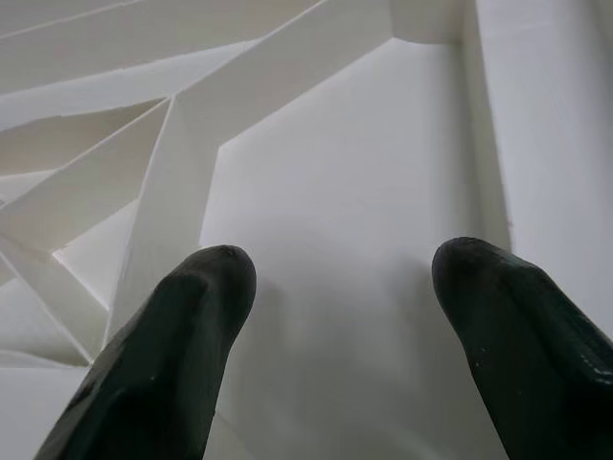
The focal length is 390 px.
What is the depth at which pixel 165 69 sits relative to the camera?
22.9 cm

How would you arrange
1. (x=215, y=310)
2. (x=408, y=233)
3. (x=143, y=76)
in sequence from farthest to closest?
(x=143, y=76)
(x=408, y=233)
(x=215, y=310)

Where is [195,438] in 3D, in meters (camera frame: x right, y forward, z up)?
(-0.019, 0.065, -0.035)

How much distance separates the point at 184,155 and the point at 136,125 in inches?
0.87

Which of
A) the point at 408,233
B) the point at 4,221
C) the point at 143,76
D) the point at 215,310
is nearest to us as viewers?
the point at 215,310

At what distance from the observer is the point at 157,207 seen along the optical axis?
5.77 inches

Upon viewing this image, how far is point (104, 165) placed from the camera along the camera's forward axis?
16.4 cm

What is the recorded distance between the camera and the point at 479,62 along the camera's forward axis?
0.457 ft

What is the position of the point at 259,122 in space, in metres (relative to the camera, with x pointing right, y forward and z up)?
(-0.025, 0.189, 0.052)

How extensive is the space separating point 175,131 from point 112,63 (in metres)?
0.12

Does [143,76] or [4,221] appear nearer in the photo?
[4,221]

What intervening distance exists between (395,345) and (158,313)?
72 mm

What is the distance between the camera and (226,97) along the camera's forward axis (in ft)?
0.57

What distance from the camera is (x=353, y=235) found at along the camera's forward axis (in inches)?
5.63

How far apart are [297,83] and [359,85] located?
0.03 m

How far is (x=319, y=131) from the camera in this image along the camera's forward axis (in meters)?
0.17

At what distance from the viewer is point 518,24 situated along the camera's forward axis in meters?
0.14

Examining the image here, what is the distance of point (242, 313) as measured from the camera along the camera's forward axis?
0.304 feet

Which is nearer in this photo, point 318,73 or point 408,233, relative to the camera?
point 408,233

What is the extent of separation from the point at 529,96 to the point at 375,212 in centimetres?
6.4

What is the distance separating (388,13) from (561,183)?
0.371 feet

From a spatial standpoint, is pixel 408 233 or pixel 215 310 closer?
pixel 215 310

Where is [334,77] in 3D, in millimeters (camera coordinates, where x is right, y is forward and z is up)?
(12, 187, 73)
